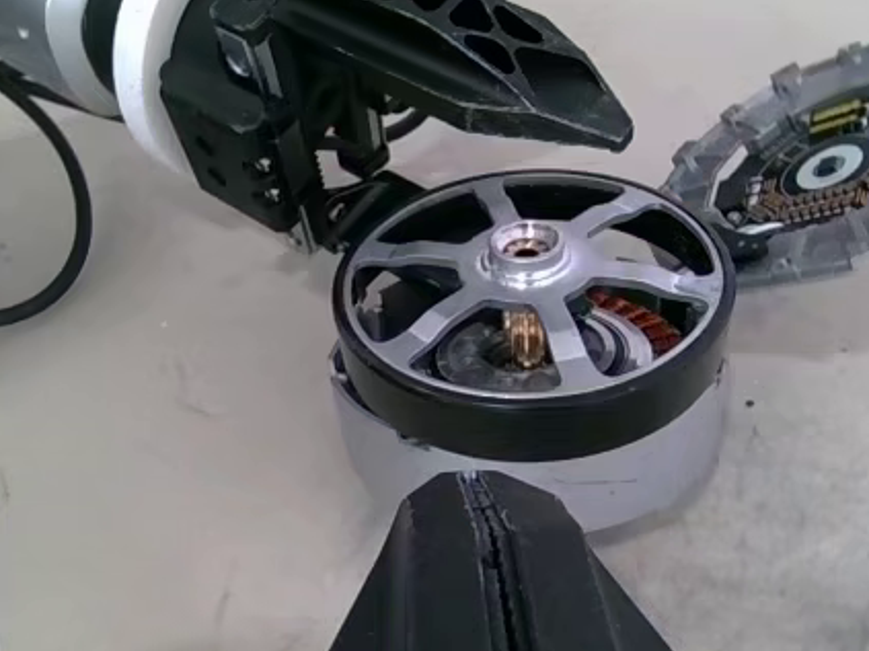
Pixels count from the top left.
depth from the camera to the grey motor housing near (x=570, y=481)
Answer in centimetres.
16.7 centimetres

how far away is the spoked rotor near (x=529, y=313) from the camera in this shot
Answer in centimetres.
16.7 centimetres

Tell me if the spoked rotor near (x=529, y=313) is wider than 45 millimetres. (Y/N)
Y

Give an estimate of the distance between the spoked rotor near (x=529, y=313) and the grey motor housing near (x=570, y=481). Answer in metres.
0.036 metres

